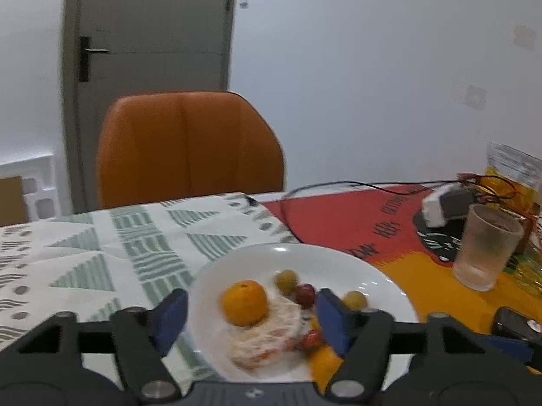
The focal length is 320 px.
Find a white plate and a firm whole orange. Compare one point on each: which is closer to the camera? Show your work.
White plate: pixel (335, 270), depth ≈ 33.8 cm
Firm whole orange: pixel (243, 301), depth ≈ 27.7 cm
Depths: 27.7 < 33.8
Closer: firm whole orange
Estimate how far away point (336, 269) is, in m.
0.338
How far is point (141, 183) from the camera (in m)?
0.679
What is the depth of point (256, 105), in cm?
148.7
